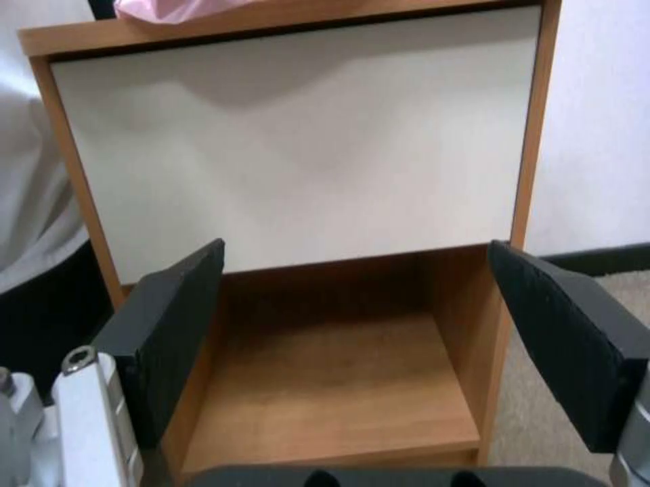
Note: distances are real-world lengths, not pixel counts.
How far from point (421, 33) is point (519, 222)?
157 mm

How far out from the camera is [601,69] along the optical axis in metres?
0.58

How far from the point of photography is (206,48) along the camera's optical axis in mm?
237

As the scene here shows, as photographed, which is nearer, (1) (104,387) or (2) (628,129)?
(1) (104,387)

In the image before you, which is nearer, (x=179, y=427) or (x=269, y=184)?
(x=269, y=184)

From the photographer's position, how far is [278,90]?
0.820ft

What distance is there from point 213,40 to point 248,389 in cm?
38.2

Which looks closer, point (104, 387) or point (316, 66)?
point (104, 387)

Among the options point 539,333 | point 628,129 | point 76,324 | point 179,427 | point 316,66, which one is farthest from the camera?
point 628,129

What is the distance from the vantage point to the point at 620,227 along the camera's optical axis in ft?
2.29

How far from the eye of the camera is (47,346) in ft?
1.02

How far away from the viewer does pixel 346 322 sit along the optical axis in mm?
584

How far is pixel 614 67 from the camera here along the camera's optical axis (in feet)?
1.90

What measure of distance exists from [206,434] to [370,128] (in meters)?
0.38

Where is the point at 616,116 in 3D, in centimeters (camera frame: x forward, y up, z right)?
(61.0, 17.4, 52.9)

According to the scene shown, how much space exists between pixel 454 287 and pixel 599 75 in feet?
1.38

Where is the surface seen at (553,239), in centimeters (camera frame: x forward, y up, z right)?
(70.1, 0.5, 47.7)

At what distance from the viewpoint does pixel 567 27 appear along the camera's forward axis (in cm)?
55.4

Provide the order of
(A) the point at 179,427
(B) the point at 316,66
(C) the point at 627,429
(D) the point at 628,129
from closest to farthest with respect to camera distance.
1. (C) the point at 627,429
2. (B) the point at 316,66
3. (A) the point at 179,427
4. (D) the point at 628,129

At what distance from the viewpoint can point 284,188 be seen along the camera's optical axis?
0.28 metres

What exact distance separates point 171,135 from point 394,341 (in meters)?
0.41

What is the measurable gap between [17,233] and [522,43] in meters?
0.42

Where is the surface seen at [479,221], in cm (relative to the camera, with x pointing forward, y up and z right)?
(29.8, 1.4, 13.5)
